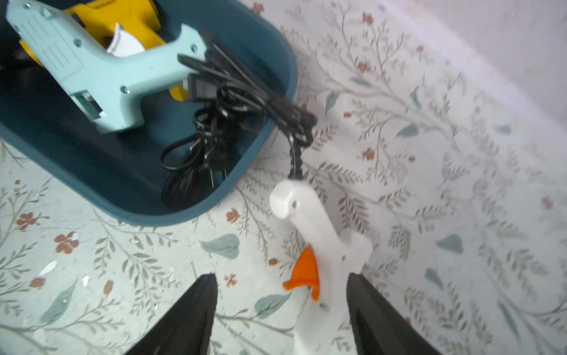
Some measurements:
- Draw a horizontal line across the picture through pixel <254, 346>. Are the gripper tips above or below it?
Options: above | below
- above
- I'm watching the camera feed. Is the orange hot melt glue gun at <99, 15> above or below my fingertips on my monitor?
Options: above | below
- above
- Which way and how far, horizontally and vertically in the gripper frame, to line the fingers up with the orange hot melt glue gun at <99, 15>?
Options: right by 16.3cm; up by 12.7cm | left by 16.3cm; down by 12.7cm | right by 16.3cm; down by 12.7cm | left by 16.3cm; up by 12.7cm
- left by 16.3cm; up by 12.7cm
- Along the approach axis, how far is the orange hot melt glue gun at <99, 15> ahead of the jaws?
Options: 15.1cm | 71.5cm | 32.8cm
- 15.1cm
